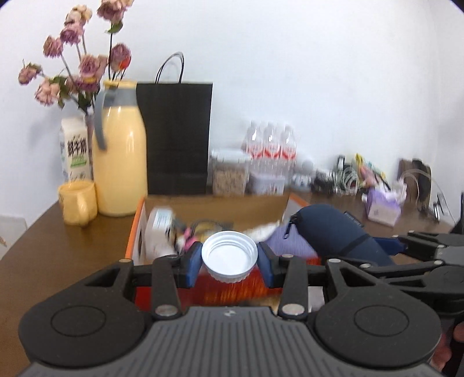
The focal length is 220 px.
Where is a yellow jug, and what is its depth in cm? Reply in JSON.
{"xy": [120, 151], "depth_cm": 42.7}
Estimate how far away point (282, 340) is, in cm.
4.7
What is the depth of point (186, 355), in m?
0.042
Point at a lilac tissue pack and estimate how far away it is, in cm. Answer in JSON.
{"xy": [383, 206], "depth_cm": 52.7}
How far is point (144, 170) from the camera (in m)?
0.501
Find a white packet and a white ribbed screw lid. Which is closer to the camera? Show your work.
White packet: pixel (158, 229), depth ≈ 31.0 cm
White ribbed screw lid: pixel (230, 257), depth ≈ 13.8 cm
Comparison: 13.8 < 31.0
Closer: white ribbed screw lid
